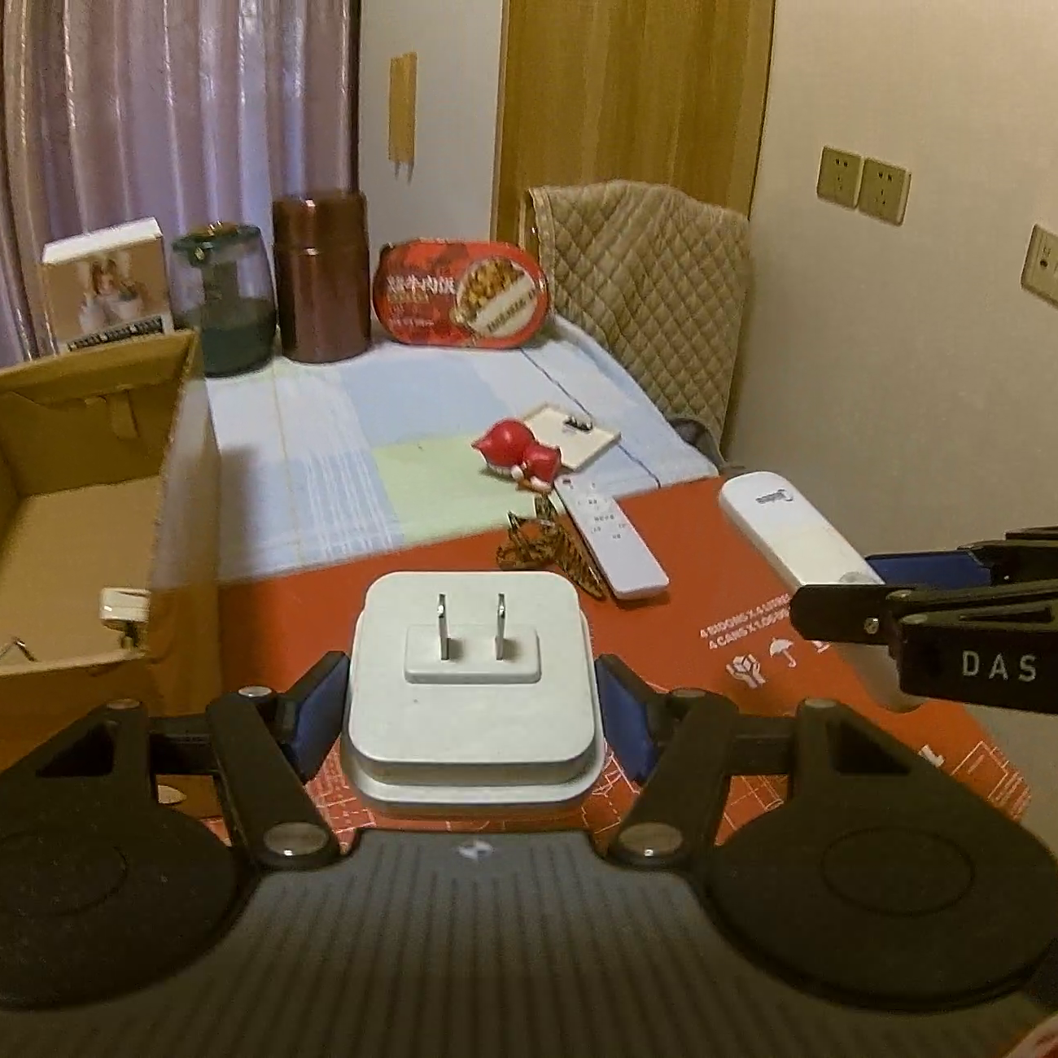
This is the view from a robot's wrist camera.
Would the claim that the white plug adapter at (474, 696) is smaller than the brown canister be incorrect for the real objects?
No.
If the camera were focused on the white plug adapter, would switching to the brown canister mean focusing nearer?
No.
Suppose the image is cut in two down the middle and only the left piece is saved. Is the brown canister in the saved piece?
Yes.
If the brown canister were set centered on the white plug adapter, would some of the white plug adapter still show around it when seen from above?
No.
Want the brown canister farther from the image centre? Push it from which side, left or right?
Right.
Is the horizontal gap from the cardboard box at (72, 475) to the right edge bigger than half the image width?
Yes.
